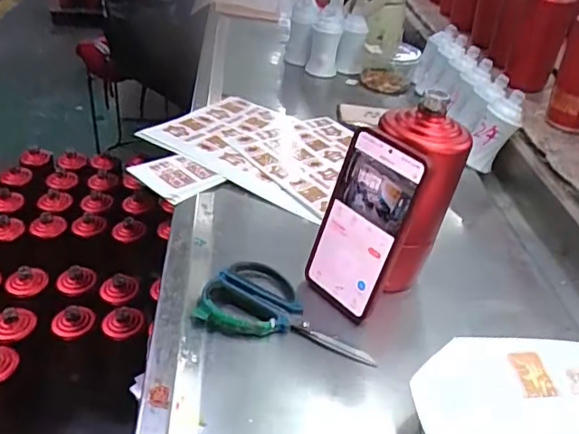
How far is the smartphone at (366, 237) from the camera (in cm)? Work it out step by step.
Opposite edges: (396, 140), (335, 308)
Physical span across the line of sight ≈ 16.2 cm
Span in pixels = √((396 - 335)² + (308 - 140)²) = 179 px
Focal length ≈ 550 px
Distance = focal length × physical span / span in pixels = 550 × 16.2 / 179 = 49.8 cm
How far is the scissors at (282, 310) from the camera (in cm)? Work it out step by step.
Opposite edges: (192, 315), (370, 355)
Physical span across the line of sight ≈ 16.7 cm
Span in pixels = √((370 - 192)² + (355 - 315)²) = 182 px
Distance = focal length × physical span / span in pixels = 550 × 16.7 / 182 = 50.5 cm
